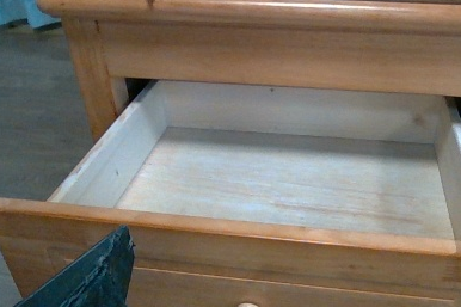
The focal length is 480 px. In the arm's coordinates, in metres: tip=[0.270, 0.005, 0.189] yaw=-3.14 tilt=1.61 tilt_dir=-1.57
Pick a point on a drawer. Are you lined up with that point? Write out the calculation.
Drawer: pixel (257, 299)
Going straight down, the gripper lands: below the picture
Offset right in the picture ≈ -0.031 m
Offset up in the picture ≈ 0.158 m
Picture right, in the arm's axes = (cos(yaw), sin(yaw)) = (cos(-3.14), sin(-3.14)) = (-1.000, -0.002)
Picture up, in the arm's axes = (-sin(yaw), cos(yaw)) = (0.002, -1.000)
Move = offset right × picture right + offset up × picture up = -0.031 × (-1.000, -0.002) + 0.158 × (0.002, -1.000) = (0.031, -0.158) m
New position = tip + move = (0.270, 0.005) + (0.031, -0.158) = (0.301, -0.153) m
Distance to move = √(0.031² + (-0.158)²) = 0.161 m
Lined up (within 0.02 m)? 0.161 ≥ 0.02, so no
